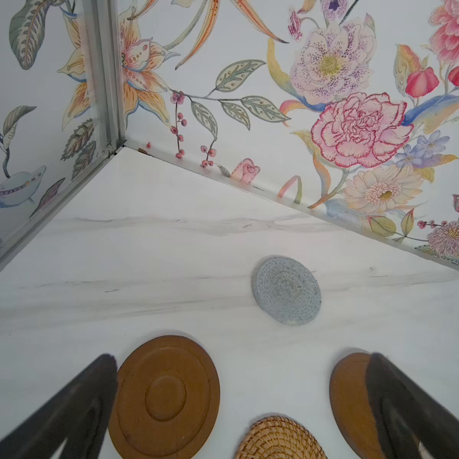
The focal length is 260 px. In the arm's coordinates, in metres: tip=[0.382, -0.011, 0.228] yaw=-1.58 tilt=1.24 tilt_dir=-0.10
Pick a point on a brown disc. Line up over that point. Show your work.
Brown disc: pixel (167, 399)
Where the gripper would land: (182, 443)
Offset right in the image ≈ -0.020 m
Offset up in the image ≈ 0.033 m
Image right, in the arm's axes = (cos(yaw), sin(yaw)) = (cos(-1.58), sin(-1.58)) = (-0.009, -1.000)
Image up, in the arm's axes = (-sin(yaw), cos(yaw)) = (1.000, -0.009)
Move = offset right · image right + offset up · image up = -0.020 · (-0.009, -1.000) + 0.033 · (1.000, -0.009) = (0.033, 0.020) m
Goal = tip + move = (0.382, -0.011) + (0.033, 0.020) = (0.415, 0.009) m
Distance to move = √(0.033² + 0.020²) = 0.039 m
Lined up to begin with (within 0.02 m)? 0.039 ≥ 0.02, so no
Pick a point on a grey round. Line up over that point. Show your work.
Grey round: pixel (287, 292)
Where the gripper would land: (182, 443)
Offset right in the image ≈ 0.130 m
Offset up in the image ≈ 0.167 m
Image right, in the arm's axes = (cos(yaw), sin(yaw)) = (cos(-1.58), sin(-1.58)) = (-0.009, -1.000)
Image up, in the arm's axes = (-sin(yaw), cos(yaw)) = (1.000, -0.009)
Move = offset right · image right + offset up · image up = 0.130 · (-0.009, -1.000) + 0.167 · (1.000, -0.009) = (0.166, -0.132) m
Goal = tip + move = (0.382, -0.011) + (0.166, -0.132) = (0.548, -0.143) m
Distance to move = √(0.166² + (-0.132)²) = 0.212 m
Lined up to begin with (within 0.02 m)? 0.212 ≥ 0.02, so no
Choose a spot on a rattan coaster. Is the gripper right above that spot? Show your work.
Rattan coaster: pixel (277, 438)
Where the gripper would land: (182, 443)
Offset right in the image ≈ 0.096 m
Offset up in the image ≈ 0.005 m
Image right, in the arm's axes = (cos(yaw), sin(yaw)) = (cos(-1.58), sin(-1.58)) = (-0.009, -1.000)
Image up, in the arm's axes = (-sin(yaw), cos(yaw)) = (1.000, -0.009)
Move = offset right · image right + offset up · image up = 0.096 · (-0.009, -1.000) + 0.005 · (1.000, -0.009) = (0.004, -0.096) m
Goal = tip + move = (0.382, -0.011) + (0.004, -0.096) = (0.386, -0.107) m
Distance to move = √(0.004² + (-0.096)²) = 0.096 m
Lined up (within 0.02 m)? 0.096 ≥ 0.02, so no
